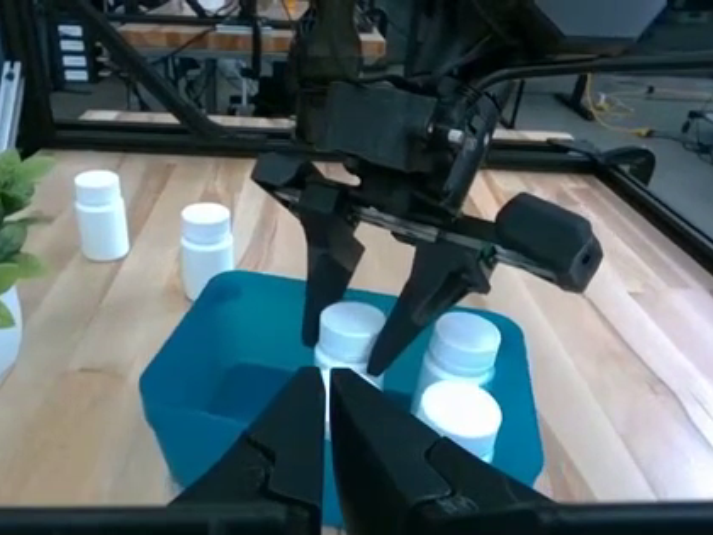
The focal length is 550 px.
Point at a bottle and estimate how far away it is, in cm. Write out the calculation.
Location: (207, 247)
Edge pixels: (180, 251), (233, 251)
Apparent size = 233 - 180 = 53 px
Real size ≈ 3.9 cm
Depth = focal length · real size / apparent size = 550 · 3.9 / 53 = 40.5 cm
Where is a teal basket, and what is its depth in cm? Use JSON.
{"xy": [233, 354], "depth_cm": 35.9}
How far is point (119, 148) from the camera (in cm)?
72.0
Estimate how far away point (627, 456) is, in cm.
32.2
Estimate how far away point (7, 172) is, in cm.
31.2
